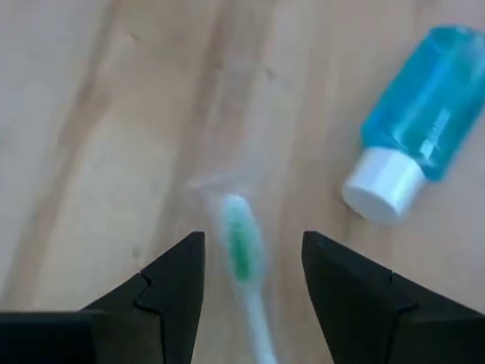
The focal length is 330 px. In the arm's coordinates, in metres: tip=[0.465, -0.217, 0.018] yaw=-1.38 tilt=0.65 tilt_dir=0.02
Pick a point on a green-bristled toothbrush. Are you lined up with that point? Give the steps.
Green-bristled toothbrush: pixel (243, 265)
Where the gripper would land if lowered vertically: (243, 246)
Gap right in the image ≈ 0.000 m
Gap up in the image ≈ -0.007 m
Image right, in the arm's axes = (cos(yaw), sin(yaw)) = (cos(-1.38), sin(-1.38)) = (0.190, -0.982)
Image up, in the arm's axes = (-sin(yaw), cos(yaw)) = (0.982, 0.190)
Move = gap right · image right + gap up · image up = 0.000 · (0.190, -0.982) + (-0.007) · (0.982, 0.190) = (-0.007, -0.001) m
Target = tip + move = (0.465, -0.217) + (-0.007, -0.001) = (0.458, -0.218) m
Length of the move = √((-0.007)² + (-0.001)²) = 0.007 m
Lined up (within 0.02 m)? 0.007 < 0.02, so yes
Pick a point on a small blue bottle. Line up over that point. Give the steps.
Small blue bottle: pixel (426, 115)
Where the gripper would land if lowered vertically: (243, 246)
Gap right in the image ≈ 0.065 m
Gap up in the image ≈ 0.046 m
Image right, in the arm's axes = (cos(yaw), sin(yaw)) = (cos(-1.38), sin(-1.38)) = (0.190, -0.982)
Image up, in the arm's axes = (-sin(yaw), cos(yaw)) = (0.982, 0.190)
Move = gap right · image right + gap up · image up = 0.065 · (0.190, -0.982) + 0.046 · (0.982, 0.190) = (0.058, -0.055) m
Target = tip + move = (0.465, -0.217) + (0.058, -0.055) = (0.523, -0.272) m
Length of the move = √(0.058² + (-0.055)²) = 0.080 m
Lined up to begin with (within 0.02 m)? 0.080 ≥ 0.02, so no
